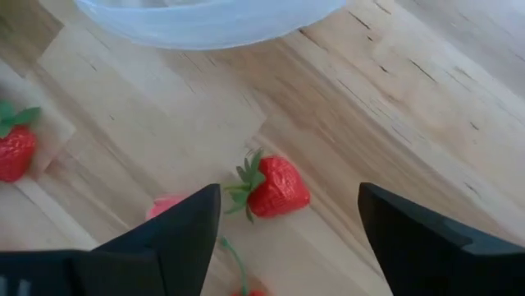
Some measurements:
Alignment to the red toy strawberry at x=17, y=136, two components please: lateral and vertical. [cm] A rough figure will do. 16 centimetres left; 1 centimetre up.
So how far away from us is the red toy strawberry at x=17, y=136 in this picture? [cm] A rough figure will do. 15 centimetres.
